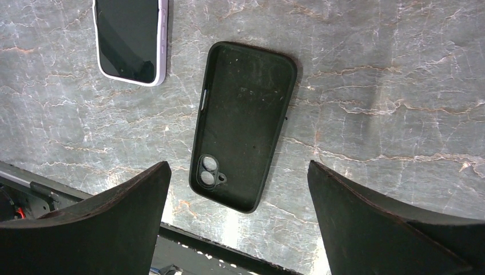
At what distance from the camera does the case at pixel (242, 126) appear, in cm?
About 22.4cm from the camera.
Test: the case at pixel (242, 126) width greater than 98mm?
Nope.
